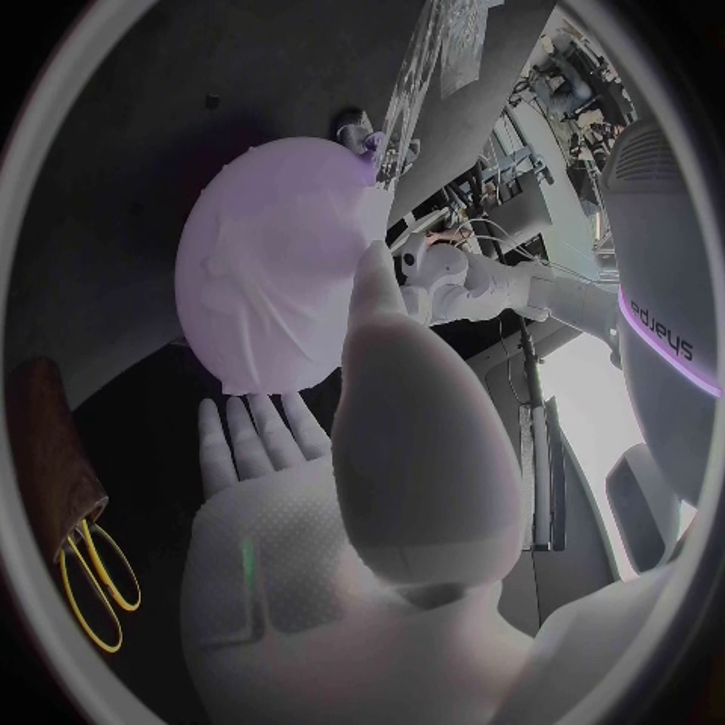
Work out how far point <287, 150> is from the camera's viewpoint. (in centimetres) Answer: 8.8 cm
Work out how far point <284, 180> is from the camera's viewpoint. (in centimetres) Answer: 8.7 cm
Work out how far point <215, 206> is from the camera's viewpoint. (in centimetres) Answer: 8.5 cm
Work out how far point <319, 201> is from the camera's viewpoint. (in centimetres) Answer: 9.1 cm
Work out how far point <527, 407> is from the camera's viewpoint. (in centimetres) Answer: 49.2 cm
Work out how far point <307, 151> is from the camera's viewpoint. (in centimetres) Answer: 9.0 cm
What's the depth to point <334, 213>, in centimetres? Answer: 9.4 cm
